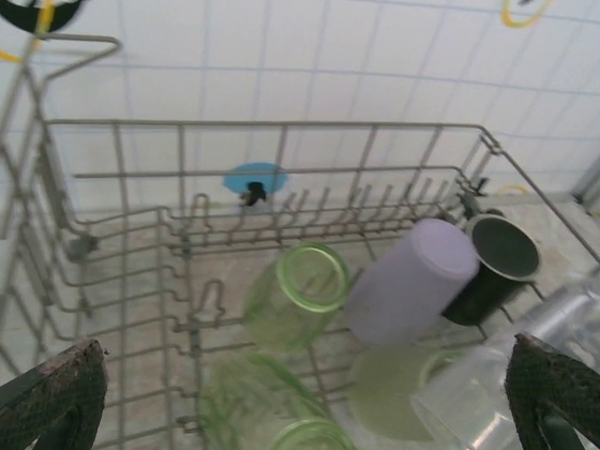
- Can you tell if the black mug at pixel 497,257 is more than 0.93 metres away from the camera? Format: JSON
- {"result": false}
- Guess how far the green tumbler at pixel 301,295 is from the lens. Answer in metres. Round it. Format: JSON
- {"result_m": 0.34}
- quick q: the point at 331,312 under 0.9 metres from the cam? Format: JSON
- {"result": true}
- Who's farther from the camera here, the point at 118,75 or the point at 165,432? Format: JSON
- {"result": "point at 118,75"}
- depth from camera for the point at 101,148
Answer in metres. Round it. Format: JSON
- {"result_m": 0.49}
